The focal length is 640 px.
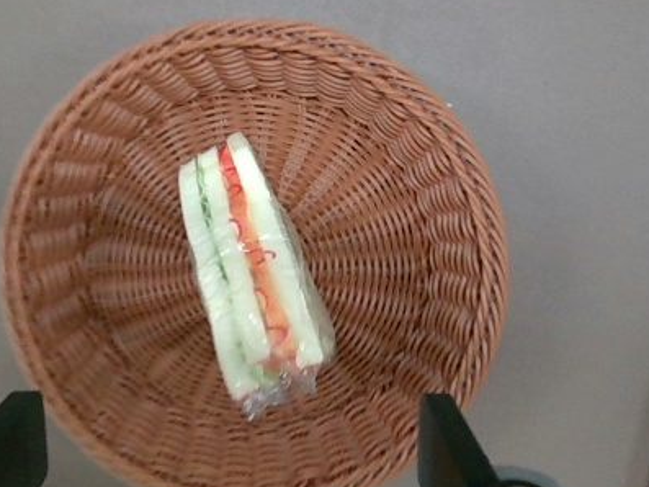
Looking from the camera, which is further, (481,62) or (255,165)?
(481,62)

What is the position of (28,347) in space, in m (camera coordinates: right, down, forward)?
(-0.174, 0.061, 0.366)

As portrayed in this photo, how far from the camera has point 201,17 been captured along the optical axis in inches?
15.15

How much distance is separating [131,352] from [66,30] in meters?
0.211

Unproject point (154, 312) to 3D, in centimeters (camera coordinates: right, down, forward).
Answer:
(-11.0, 4.4, 40.6)

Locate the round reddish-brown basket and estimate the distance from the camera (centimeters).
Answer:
(82, 224), 39.2 centimeters

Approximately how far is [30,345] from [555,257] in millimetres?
331

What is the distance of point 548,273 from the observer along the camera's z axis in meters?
0.424

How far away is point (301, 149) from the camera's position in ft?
1.273

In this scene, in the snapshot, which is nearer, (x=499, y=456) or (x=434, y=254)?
(x=434, y=254)

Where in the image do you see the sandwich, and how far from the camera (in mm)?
(252,273), 316 mm

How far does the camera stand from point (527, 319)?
430 mm

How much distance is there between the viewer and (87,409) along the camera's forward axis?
1.262 feet

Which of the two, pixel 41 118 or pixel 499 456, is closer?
pixel 41 118

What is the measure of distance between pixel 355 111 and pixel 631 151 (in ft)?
0.590

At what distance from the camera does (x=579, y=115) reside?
0.405 m

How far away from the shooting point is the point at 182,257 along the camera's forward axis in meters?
0.396

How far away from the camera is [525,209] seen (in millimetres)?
416

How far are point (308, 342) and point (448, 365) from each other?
120 mm
